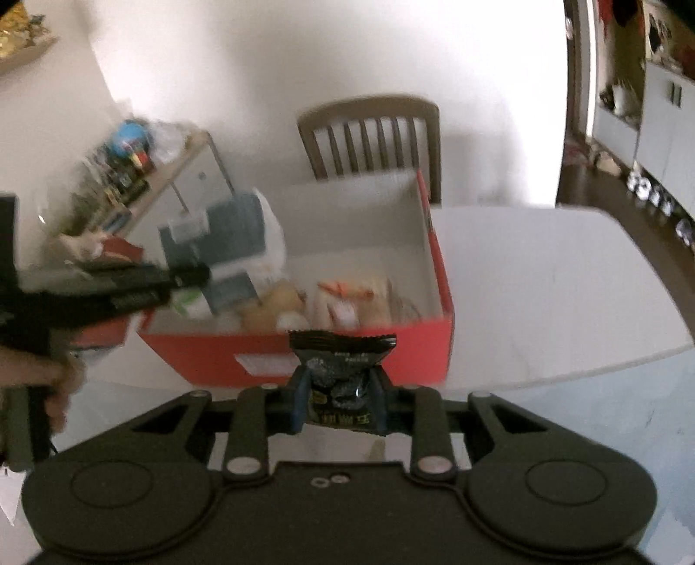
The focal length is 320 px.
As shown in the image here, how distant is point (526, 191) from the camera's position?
3.563 feet

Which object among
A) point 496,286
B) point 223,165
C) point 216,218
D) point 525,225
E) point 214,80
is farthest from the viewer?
point 223,165

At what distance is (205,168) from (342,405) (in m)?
1.100

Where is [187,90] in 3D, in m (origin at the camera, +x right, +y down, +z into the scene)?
(-0.541, -0.732, 0.879)

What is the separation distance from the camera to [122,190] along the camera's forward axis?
2.783ft

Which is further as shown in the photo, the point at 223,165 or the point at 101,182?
the point at 223,165

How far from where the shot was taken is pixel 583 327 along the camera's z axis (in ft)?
0.923

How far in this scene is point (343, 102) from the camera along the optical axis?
2.945 feet

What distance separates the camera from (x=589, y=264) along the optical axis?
33.1 cm

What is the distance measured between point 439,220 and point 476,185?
2.686 feet

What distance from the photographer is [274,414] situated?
0.091 meters

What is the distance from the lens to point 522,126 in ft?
2.915

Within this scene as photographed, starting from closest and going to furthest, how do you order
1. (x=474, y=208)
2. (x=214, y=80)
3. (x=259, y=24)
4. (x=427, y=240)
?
(x=427, y=240) → (x=474, y=208) → (x=259, y=24) → (x=214, y=80)

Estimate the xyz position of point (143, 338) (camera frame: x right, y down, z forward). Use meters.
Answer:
(-0.187, 0.039, 0.266)

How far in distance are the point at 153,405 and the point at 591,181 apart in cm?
259.5

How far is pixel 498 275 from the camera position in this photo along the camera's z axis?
0.356m

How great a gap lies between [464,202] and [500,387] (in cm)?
106.1

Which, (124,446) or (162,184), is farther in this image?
(162,184)

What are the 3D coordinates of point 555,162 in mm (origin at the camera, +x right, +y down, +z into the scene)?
(826, -516, 962)

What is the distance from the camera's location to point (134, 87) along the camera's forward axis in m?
0.838

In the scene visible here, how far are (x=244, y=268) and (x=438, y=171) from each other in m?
0.896

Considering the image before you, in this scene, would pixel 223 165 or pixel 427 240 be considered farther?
pixel 223 165

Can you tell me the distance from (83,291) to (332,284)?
9.21 inches
